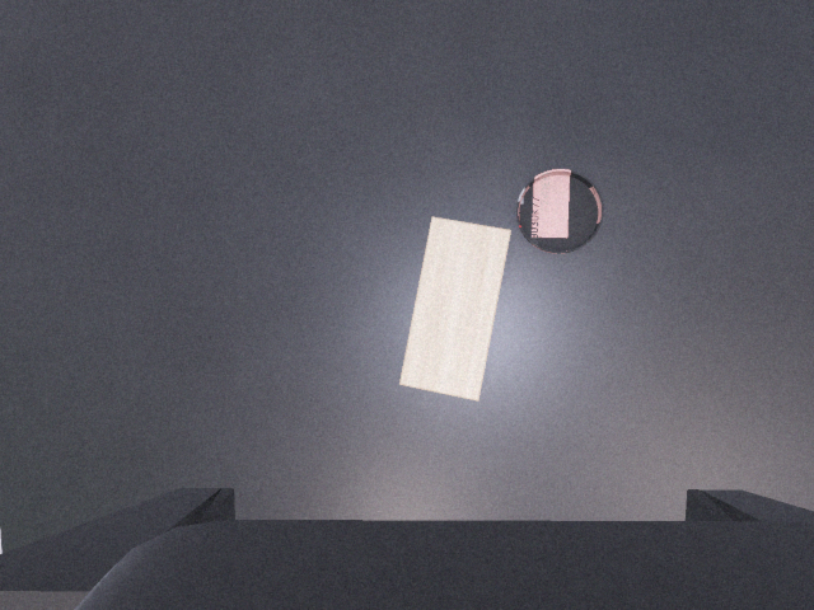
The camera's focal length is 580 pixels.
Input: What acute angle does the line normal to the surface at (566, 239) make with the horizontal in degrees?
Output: 90°.
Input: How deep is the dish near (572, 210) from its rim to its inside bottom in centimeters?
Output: 0.6 cm.
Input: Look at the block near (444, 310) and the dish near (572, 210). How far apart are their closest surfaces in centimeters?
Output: 0.8 cm.
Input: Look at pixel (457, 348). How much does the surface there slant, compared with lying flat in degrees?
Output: 0°.
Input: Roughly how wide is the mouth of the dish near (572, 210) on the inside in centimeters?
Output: 4.9 cm.
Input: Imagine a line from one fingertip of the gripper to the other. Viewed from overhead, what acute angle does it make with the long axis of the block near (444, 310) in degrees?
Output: 79°.
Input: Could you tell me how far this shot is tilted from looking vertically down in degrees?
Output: 8°.
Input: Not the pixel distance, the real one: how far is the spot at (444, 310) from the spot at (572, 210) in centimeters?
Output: 10.4 cm.
